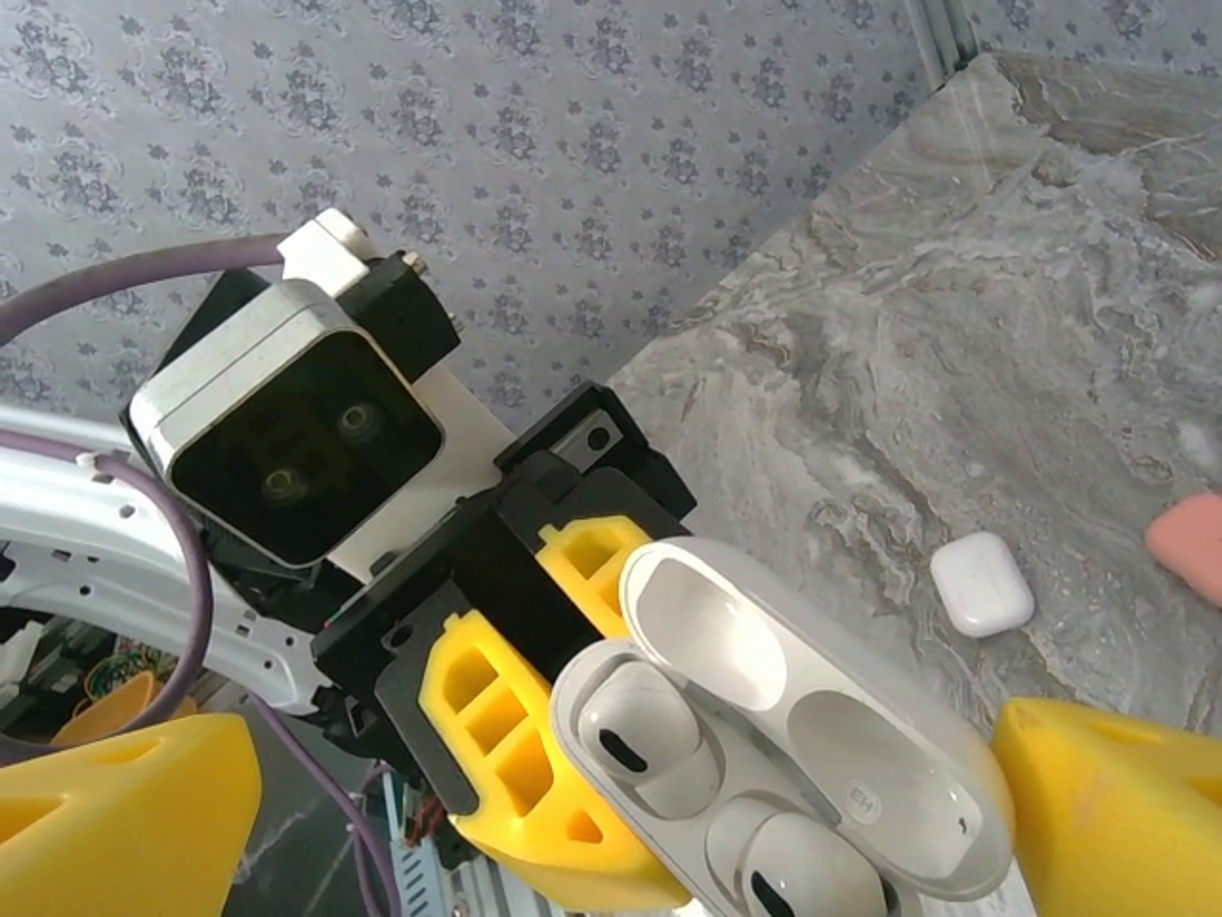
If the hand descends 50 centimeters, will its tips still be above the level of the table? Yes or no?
no
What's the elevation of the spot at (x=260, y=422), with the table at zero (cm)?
38.7
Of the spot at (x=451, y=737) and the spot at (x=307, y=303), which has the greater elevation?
spot at (x=307, y=303)
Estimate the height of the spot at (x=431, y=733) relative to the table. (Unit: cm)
33.4
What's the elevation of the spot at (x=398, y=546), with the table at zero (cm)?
33.5
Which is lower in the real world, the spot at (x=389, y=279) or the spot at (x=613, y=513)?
spot at (x=613, y=513)
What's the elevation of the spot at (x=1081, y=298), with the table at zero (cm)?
0.0
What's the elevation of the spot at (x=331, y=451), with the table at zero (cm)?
37.3
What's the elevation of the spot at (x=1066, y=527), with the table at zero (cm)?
0.0
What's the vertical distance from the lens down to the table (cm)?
42.8
